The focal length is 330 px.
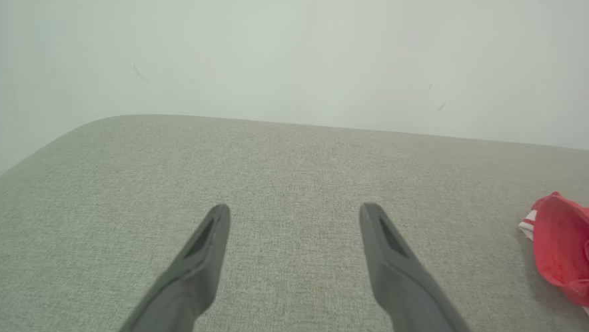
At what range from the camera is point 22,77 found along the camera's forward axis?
2.023 ft

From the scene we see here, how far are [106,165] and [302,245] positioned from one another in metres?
0.235

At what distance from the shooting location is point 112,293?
19.8 cm

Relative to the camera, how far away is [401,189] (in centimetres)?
31.2

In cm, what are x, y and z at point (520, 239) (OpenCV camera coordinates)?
(18.8, 6.1, 26.1)

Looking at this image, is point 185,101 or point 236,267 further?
point 185,101

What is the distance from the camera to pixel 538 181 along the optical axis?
1.156 feet

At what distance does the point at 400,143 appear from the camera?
1.418 feet

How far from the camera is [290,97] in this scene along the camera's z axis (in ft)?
2.088

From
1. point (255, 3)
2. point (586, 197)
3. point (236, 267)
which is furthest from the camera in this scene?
point (255, 3)

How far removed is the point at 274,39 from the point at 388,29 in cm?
19.7

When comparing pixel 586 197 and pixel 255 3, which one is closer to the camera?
pixel 586 197

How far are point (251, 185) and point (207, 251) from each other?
221mm

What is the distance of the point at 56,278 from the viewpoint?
207 millimetres

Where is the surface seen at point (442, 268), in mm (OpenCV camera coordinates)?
(108, 74, 228)

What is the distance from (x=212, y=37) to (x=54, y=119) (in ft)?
1.218

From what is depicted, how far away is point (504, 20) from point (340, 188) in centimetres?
49.1

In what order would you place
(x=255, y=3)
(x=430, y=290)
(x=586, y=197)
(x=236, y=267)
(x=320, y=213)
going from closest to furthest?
(x=430, y=290), (x=236, y=267), (x=320, y=213), (x=586, y=197), (x=255, y=3)

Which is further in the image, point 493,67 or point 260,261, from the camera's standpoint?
point 493,67

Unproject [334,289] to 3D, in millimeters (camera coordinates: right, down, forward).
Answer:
(27, 82, 207)

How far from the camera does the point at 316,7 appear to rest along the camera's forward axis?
1.876 feet

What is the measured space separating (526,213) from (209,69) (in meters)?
0.538

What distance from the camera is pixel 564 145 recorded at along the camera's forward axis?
65.8 centimetres
